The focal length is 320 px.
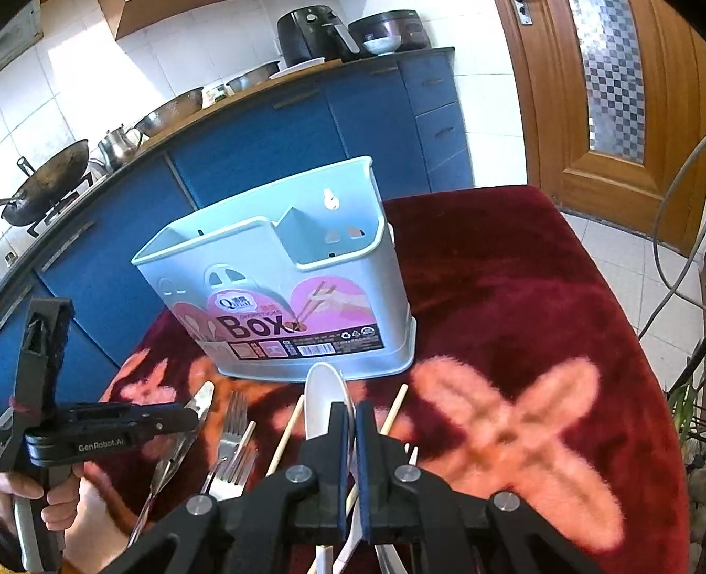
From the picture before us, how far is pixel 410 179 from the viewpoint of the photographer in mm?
1182

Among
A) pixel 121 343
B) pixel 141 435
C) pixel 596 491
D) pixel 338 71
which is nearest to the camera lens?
pixel 596 491

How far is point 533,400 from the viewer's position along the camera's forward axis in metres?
0.178

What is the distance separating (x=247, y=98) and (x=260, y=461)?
0.765 m

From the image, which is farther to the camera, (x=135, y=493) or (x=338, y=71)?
(x=338, y=71)

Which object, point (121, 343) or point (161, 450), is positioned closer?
point (161, 450)

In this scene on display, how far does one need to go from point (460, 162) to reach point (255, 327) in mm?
1462

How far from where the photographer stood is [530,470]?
139 mm

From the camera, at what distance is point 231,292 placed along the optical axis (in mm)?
198

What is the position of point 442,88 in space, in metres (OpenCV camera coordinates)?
(0.385, -0.875, 1.174)

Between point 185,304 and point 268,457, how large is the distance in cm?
13.0

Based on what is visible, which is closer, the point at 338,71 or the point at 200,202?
the point at 200,202

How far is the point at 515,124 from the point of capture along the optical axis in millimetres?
1189

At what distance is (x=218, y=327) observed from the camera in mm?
229

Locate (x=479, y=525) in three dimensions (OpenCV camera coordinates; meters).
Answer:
(0.031, 0.056, 0.057)

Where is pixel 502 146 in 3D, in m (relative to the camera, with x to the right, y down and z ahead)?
(0.698, -0.688, 1.309)

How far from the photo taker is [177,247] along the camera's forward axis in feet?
0.605

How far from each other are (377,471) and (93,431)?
0.177m

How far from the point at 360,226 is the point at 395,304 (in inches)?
2.31

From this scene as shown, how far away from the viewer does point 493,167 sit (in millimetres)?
1420

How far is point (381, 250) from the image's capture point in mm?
184

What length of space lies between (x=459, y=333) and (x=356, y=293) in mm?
102

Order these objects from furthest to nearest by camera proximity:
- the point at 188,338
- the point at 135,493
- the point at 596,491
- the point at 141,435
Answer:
1. the point at 188,338
2. the point at 135,493
3. the point at 141,435
4. the point at 596,491
